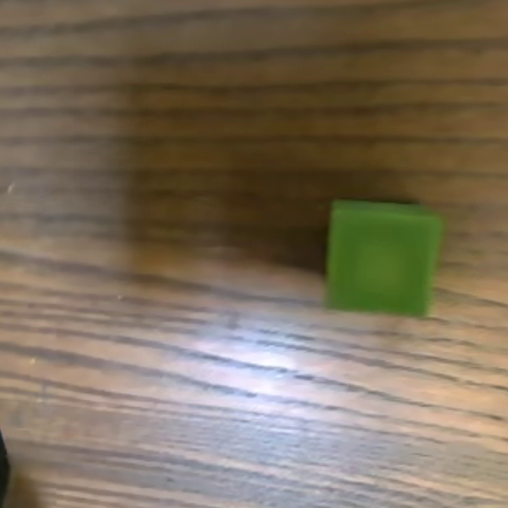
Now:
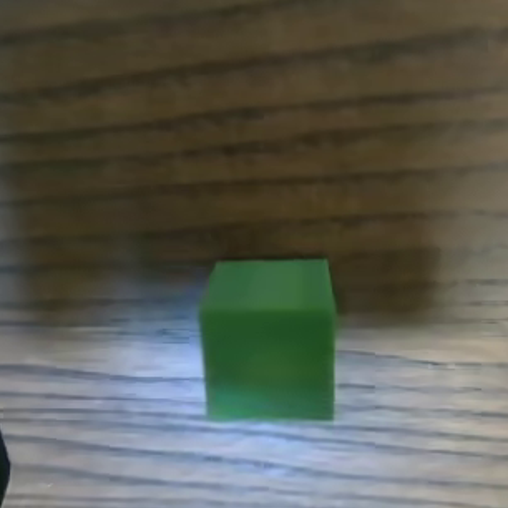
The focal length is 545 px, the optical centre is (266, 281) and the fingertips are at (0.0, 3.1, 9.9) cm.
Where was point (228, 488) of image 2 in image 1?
[310, 406]
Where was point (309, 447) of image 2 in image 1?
[385, 372]
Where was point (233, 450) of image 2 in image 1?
[321, 370]
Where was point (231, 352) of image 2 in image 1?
[352, 254]
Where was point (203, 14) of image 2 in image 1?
[351, 7]
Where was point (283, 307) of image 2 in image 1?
[399, 218]
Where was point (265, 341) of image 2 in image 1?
[380, 246]
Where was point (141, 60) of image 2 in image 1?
[297, 38]
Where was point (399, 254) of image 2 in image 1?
[476, 206]
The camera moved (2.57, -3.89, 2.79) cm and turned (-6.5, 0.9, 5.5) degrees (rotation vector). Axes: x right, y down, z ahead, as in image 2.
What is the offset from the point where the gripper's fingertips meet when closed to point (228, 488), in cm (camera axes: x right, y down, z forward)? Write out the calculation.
Match in image 1: (310, 406)
Lens distortion: small
With the camera's turn undone = (310, 406) rotated by (6.5, -0.9, -5.5) degrees = (309, 338)
Shift in y = 338 − 488 = -150 px
Pixels from centre = 338 − 281 = 57 px
Depth = (focal length × move down − pixels from centre × move ahead) / shift = (545 × (-3.89) − 57 × 2.79) / (-150) = (-2120.05 − 159.03) / (-150) = -2279.08 / (-150) = 15.2 cm
Right of the camera = (x − centre x) × depth / focal length = (228 − 266) × 15.2 / 545 = -1.1 cm
Down from the camera = (y − centre y) × depth / focal length = (488 − 281) × 15.2 / 545 = 5.8 cm
From the fingertips = (right, down, depth) − fingertips = (-1.1, 5.8, 15.2) − (0.0, 3.1, 9.9) = (-1.1, 2.7, 5.3) cm
Is that point where the fingertips would close? no
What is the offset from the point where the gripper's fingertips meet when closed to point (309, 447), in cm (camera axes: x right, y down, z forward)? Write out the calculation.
Match in image 1: (385, 372)
Lens distortion: small
With the camera's turn undone = (385, 372) rotated by (6.5, -0.9, -5.5) degrees = (380, 298)
Shift in y = 298 − 447 = -149 px
Pixels from centre = 298 − 281 = 17 px
Depth = (focal length × move down − pixels from centre × move ahead) / shift = (545 × (-3.89) − 17 × 2.79) / (-149) = (-2120.05 − 47.43) / (-149) = -2167.48 / (-149) = 14.5 cm
Right of the camera = (x − centre x) × depth / focal length = (309 − 266) × 14.5 / 545 = 1.1 cm
Down from the camera = (y − centre y) × depth / focal length = (447 − 281) × 14.5 / 545 = 4.4 cm
From the fingertips = (right, down, depth) − fingertips = (1.1, 4.4, 14.5) − (0.0, 3.1, 9.9) = (1.1, 1.3, 4.6) cm
Is that point where the fingertips would close? no
